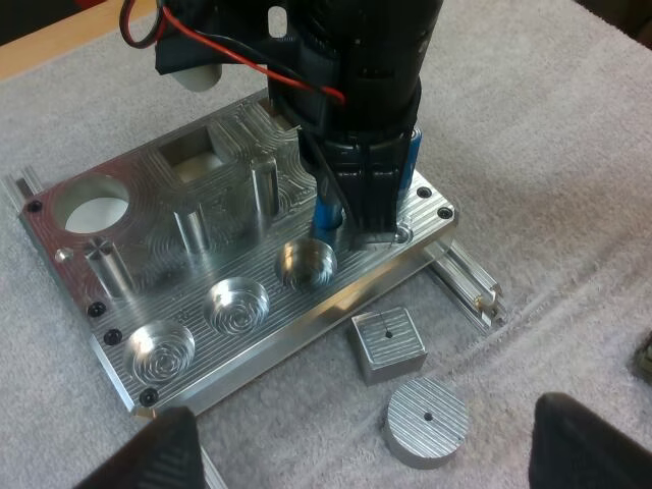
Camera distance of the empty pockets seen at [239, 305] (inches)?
15.1 in
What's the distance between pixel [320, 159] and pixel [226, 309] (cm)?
12.8 cm
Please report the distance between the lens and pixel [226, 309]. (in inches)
15.1 in
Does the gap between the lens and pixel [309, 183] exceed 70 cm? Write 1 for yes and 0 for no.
0
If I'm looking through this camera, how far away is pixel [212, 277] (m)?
0.393 m
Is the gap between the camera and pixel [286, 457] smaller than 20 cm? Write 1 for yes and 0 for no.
0
